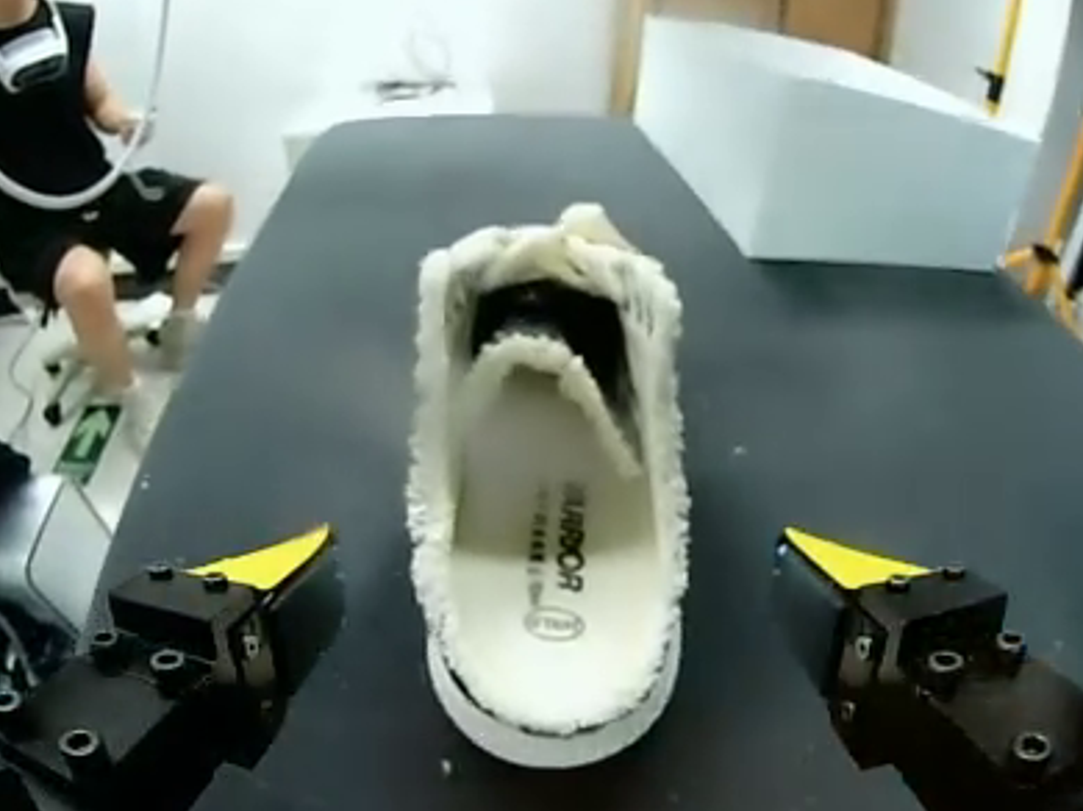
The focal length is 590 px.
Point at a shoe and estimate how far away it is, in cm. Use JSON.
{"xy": [548, 484], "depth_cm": 20.5}
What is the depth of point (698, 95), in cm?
49.7
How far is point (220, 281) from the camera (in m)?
1.576
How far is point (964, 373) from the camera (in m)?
0.322
